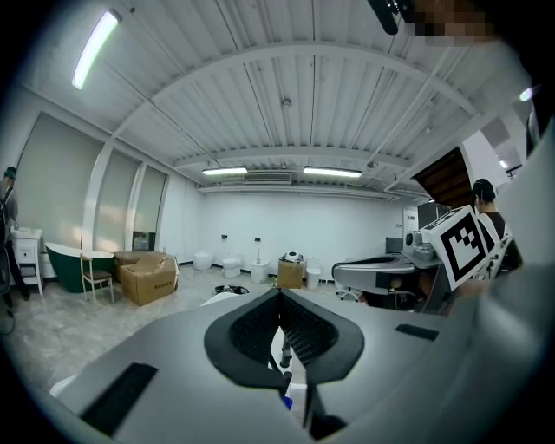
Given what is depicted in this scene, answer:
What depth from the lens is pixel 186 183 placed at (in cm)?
364.5

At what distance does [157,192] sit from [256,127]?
314.5 cm

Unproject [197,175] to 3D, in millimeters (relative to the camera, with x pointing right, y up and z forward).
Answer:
(-2621, 1573, 3724)

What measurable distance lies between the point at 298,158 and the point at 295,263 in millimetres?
2391

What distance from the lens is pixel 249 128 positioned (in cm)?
195.5

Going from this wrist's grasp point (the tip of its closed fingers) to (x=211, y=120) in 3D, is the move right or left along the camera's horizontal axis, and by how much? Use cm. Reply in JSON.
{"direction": "left", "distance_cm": 111.6}

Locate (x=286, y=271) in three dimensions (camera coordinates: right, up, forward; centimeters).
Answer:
(19.3, -111.0, 293.2)

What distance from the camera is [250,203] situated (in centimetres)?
411.9

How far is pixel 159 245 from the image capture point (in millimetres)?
2846

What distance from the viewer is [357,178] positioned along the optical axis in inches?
125.80

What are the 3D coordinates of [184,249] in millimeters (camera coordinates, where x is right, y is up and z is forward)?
(-3035, -819, 3682)

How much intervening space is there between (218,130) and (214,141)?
0.38 meters

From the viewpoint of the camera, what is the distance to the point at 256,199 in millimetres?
4100

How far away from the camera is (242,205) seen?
4.16 metres

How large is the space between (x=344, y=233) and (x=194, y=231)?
4.88 metres

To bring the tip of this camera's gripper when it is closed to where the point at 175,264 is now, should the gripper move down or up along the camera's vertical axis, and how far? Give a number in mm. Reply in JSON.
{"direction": "down", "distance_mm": 678}

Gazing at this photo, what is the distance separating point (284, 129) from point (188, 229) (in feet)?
13.27

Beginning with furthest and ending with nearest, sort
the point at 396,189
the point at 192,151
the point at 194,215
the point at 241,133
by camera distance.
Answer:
the point at 194,215 > the point at 396,189 > the point at 192,151 > the point at 241,133

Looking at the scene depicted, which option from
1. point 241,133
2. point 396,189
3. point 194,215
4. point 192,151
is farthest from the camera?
point 194,215

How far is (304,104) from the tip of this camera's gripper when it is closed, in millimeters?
2164

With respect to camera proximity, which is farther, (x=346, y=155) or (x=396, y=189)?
(x=396, y=189)

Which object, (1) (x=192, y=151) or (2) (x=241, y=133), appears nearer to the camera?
(2) (x=241, y=133)

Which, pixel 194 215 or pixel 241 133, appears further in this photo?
pixel 194 215

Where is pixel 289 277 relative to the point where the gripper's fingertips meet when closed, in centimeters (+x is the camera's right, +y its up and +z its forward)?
(24.6, -117.9, 280.2)

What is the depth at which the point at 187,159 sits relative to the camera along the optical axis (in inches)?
110.19

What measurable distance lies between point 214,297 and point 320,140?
283.4 centimetres

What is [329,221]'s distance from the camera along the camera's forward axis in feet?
12.12
